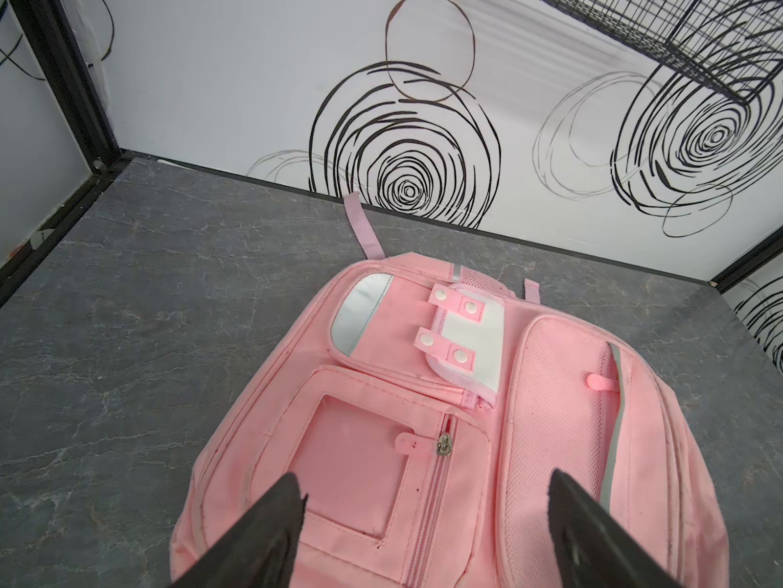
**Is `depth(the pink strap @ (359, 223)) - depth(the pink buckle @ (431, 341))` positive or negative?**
Positive

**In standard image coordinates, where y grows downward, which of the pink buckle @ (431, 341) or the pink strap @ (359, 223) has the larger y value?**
The pink buckle

